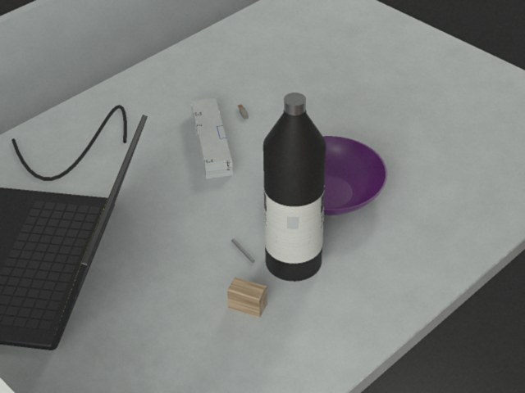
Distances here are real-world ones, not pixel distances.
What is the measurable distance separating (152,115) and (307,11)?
0.468m

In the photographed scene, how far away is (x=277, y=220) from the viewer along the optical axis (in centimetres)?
138.0

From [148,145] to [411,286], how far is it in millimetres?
550

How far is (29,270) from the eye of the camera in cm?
146.4

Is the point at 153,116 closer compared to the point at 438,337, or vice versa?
the point at 153,116

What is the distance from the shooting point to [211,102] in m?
1.739

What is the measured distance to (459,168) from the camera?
1646 millimetres

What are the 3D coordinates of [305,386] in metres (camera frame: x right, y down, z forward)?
(0.059, 0.260, 1.311)

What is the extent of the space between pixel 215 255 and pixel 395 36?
2.332 feet

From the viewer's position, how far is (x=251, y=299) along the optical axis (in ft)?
4.528

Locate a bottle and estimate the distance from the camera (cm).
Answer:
[294, 193], 133.5 cm

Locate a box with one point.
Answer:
[212, 138]

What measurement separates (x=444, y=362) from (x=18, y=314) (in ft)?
4.227

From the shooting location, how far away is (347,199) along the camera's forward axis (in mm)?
1585

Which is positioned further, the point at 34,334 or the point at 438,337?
the point at 438,337

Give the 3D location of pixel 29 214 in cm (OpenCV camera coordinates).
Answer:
(-38.0, 2.9, 155.8)

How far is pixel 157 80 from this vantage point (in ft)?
6.083

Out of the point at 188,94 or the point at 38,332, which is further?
the point at 188,94

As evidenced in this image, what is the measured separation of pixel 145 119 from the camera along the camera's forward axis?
1451 millimetres
